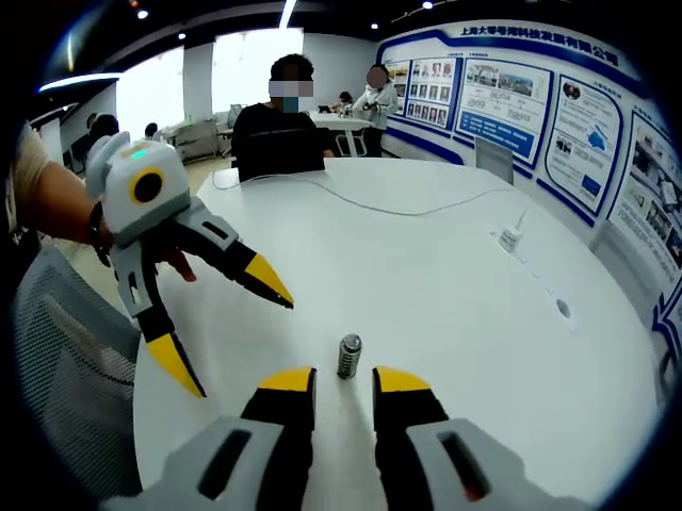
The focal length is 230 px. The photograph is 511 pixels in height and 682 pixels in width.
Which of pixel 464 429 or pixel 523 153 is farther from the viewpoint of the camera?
pixel 523 153

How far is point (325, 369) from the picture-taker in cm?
17.9

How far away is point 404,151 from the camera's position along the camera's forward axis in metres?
3.306

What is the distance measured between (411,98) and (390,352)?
149.56 inches

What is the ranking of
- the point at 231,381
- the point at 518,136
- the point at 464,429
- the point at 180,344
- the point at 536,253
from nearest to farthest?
the point at 464,429
the point at 180,344
the point at 231,381
the point at 536,253
the point at 518,136

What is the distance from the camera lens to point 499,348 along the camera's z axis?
7.71 inches

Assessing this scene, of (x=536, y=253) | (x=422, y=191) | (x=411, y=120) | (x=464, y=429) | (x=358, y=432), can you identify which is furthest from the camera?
(x=411, y=120)

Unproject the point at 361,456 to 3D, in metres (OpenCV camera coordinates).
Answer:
(0.012, 0.145, 0.122)

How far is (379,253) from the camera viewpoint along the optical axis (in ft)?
1.001

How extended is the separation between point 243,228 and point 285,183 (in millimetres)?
195

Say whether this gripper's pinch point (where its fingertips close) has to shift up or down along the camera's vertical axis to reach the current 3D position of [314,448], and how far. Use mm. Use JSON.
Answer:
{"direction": "down", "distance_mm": 78}

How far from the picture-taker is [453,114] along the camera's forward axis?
2112mm

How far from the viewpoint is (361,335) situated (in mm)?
209

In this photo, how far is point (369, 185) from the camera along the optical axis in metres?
0.493

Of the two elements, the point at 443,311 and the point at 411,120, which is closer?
the point at 443,311

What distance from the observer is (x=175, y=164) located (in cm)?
11.3

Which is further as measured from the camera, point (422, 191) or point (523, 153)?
point (523, 153)

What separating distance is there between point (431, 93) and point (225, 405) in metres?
3.563

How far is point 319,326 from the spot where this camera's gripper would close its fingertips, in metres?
0.092

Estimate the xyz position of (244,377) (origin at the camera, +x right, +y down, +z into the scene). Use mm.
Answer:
(-87, 99, 163)

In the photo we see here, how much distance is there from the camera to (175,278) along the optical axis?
0.238m

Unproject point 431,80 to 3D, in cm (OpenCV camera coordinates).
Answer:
(120.0, -256.5, 219.5)

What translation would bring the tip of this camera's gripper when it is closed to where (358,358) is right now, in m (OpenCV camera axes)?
(0.006, 0.008, 0.029)

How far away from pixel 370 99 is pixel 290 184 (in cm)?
216.4

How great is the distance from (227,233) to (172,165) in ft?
0.235

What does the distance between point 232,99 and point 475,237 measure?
4587 millimetres

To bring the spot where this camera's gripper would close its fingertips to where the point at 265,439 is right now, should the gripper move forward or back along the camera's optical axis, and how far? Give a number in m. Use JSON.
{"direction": "back", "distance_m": 0.072}
